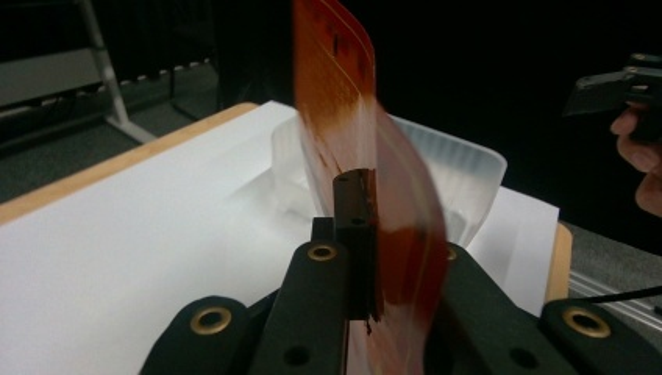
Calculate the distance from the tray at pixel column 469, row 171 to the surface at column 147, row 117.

about 1919 mm

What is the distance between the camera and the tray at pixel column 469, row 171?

about 392 mm

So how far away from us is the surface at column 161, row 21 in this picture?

about 2149 mm

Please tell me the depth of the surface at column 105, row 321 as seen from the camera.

about 283 mm

